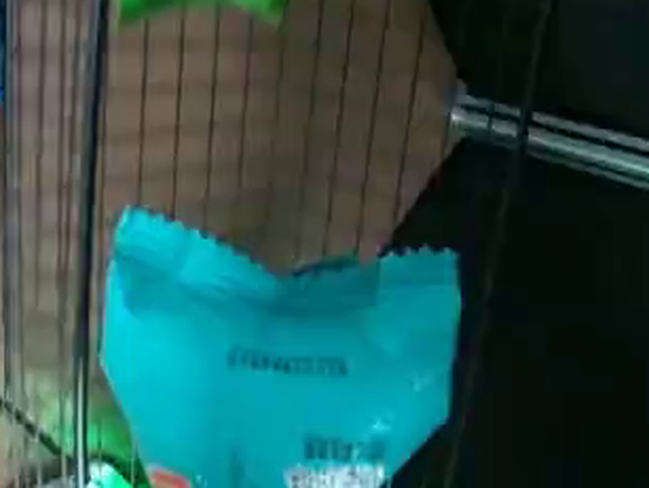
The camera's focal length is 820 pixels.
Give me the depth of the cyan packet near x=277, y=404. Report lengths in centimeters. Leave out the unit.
13.1
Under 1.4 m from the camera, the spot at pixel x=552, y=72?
yes
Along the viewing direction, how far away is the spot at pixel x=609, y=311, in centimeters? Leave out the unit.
82.1
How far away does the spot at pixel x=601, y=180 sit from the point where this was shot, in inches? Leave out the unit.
35.6
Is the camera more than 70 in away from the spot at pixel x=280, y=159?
no
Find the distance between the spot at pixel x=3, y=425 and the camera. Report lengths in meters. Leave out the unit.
0.653
